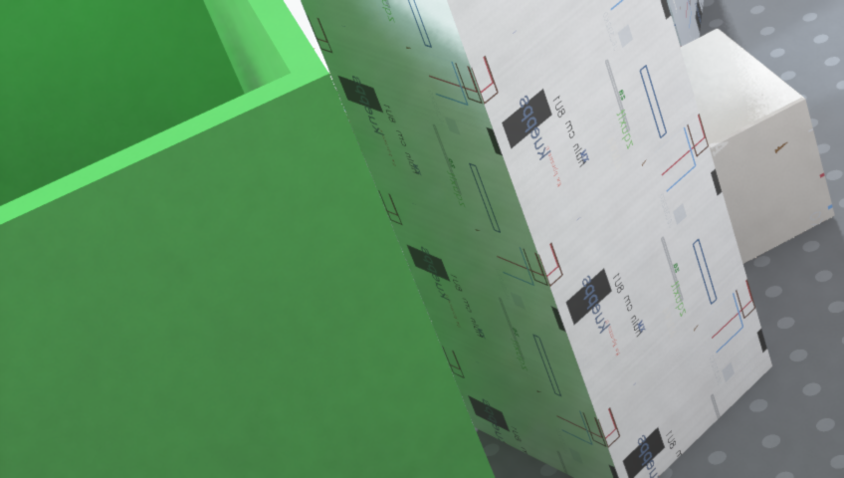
Guess how far the surface at (701, 186) is from the lens. Use centimetres. Just the number.
62.3

The surface at (463, 210) is how far from the camera? Use centimetres. Just the number.
60.2

What's the depth of the surface at (348, 126) in this frame? Use centimetres. Just the number.
46.9

Tell me how far it is between the surface at (524, 271) and the surface at (348, 126). Use centimetres. Just the number.
14.1

